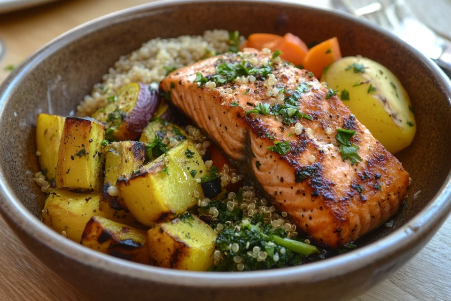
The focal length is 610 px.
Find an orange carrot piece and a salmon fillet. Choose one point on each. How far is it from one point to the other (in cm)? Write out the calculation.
Orange carrot piece: at (322, 56), depth ≈ 34.9 cm
Salmon fillet: at (311, 152), depth ≈ 26.9 cm
Difference in the image plane ≈ 5.7 cm
Depth difference = 34.9 - 26.9 = 8.0 cm
Distance = √(difference in the image plane² + depth difference²) = √(5.7² + 8.0²) = 9.8 cm
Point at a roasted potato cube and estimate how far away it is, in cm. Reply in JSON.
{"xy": [165, 186], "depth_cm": 25.8}
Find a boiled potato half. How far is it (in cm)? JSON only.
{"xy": [374, 99], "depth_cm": 31.0}
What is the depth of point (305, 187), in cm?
26.1
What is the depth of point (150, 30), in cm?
38.2
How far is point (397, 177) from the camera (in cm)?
27.5
